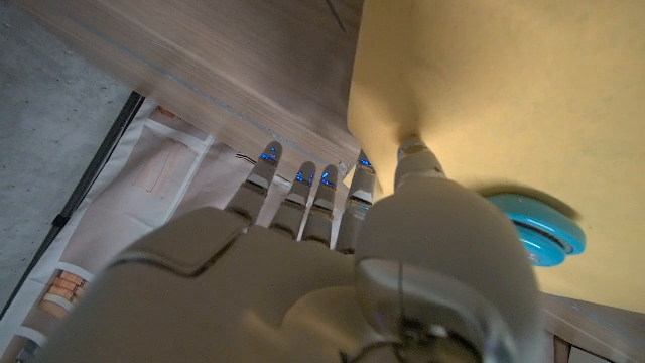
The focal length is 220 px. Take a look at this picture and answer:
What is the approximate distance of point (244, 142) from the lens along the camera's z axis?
39.5 cm

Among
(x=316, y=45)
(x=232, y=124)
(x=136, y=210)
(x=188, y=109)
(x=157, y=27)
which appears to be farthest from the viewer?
(x=136, y=210)

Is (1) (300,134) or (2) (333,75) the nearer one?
(2) (333,75)

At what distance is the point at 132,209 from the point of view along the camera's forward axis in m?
0.511

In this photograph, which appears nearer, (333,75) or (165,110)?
(333,75)

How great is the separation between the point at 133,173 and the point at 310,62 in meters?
0.598

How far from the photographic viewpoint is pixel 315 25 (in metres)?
0.098

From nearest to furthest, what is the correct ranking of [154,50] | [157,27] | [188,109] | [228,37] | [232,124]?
1. [228,37]
2. [157,27]
3. [154,50]
4. [232,124]
5. [188,109]

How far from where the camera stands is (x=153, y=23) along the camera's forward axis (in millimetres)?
175

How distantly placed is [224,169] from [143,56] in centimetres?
29.2

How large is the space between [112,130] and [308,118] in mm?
626

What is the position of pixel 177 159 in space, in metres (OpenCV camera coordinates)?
(-0.353, -0.065, 0.532)

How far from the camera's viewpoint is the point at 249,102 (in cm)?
21.4

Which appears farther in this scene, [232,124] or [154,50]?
[232,124]

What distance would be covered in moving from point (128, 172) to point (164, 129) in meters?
0.123

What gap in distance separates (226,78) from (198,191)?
403mm

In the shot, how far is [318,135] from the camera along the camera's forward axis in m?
0.199

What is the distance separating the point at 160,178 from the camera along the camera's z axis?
0.524 meters

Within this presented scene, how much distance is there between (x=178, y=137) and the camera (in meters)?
0.539

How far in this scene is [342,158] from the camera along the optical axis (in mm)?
223

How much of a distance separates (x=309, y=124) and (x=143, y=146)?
1.788ft

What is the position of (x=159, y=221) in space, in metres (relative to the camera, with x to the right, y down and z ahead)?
(-0.379, 0.067, 0.510)

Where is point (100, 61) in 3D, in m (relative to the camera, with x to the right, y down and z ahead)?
(-0.418, -0.219, 0.414)
